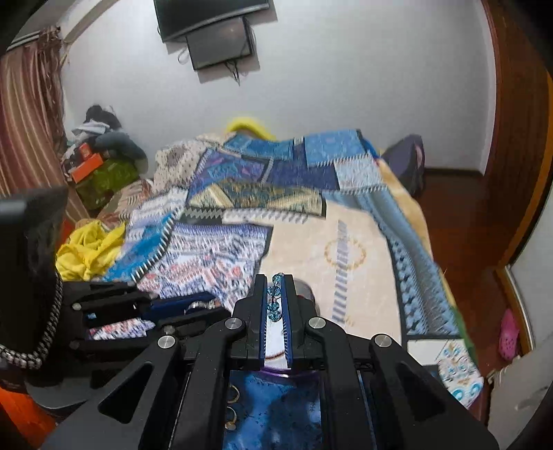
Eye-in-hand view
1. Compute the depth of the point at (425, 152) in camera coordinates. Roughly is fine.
About 122 cm.
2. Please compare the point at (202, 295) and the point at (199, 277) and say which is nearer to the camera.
The point at (202, 295).
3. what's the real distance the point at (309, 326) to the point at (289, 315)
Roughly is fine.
About 1 cm.
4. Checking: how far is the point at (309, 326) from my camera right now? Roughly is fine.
About 8 cm.
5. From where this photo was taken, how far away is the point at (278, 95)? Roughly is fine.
About 116 cm.
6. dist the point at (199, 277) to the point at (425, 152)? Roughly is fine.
About 172 cm.
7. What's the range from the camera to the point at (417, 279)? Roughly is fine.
About 20 cm.
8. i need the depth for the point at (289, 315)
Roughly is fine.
About 9 cm.
